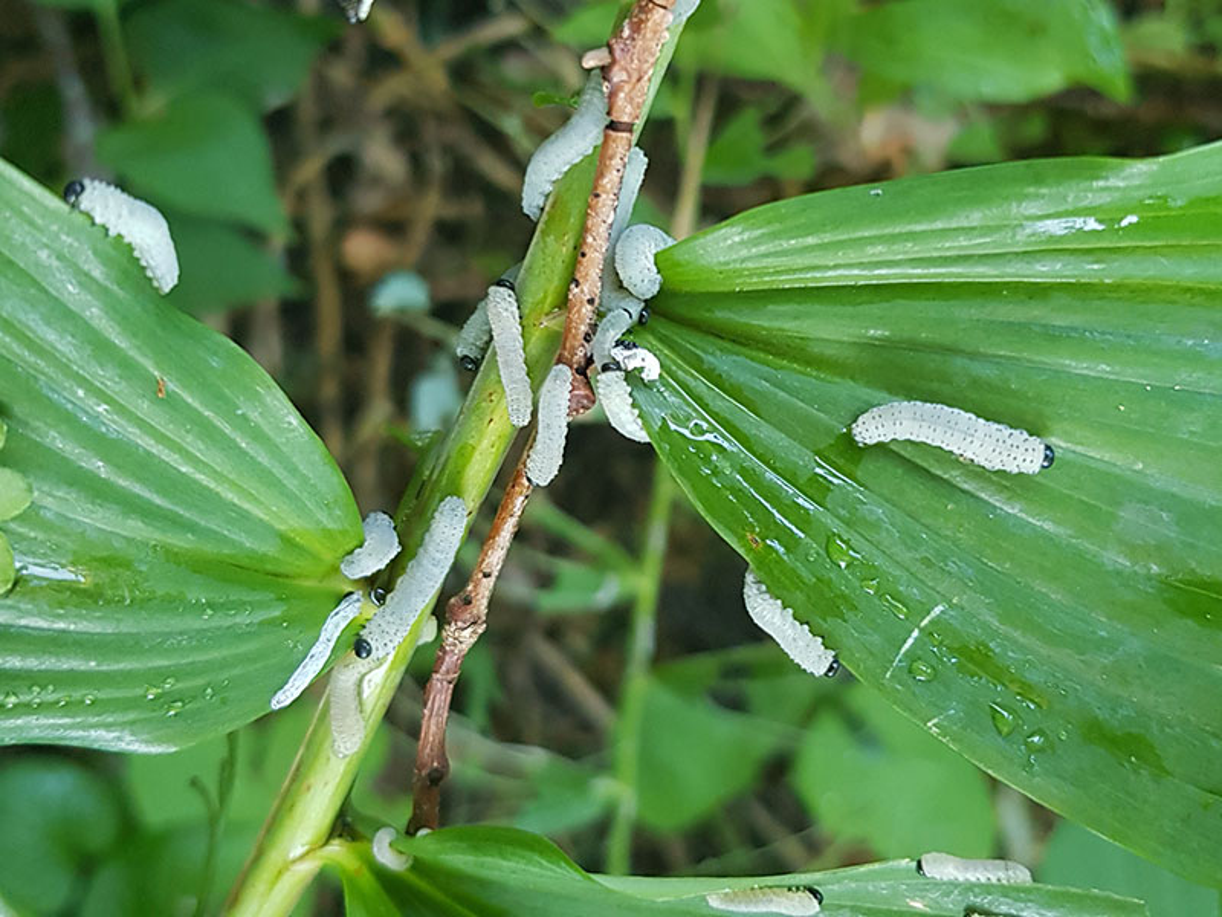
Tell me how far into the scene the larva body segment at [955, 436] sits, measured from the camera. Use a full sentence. The larva body segment at [955, 436] lies at roughly 14.6 centimeters from the camera.
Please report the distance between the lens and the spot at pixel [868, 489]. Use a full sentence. The spot at pixel [868, 489] lies at roughly 15.0 centimeters from the camera.
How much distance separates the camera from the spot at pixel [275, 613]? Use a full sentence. Relative to the camera, the spot at pixel [275, 613] sits at a depth of 15.4 centimeters.
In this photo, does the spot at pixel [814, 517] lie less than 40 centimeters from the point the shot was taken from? yes
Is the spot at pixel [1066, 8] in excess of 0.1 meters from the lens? yes
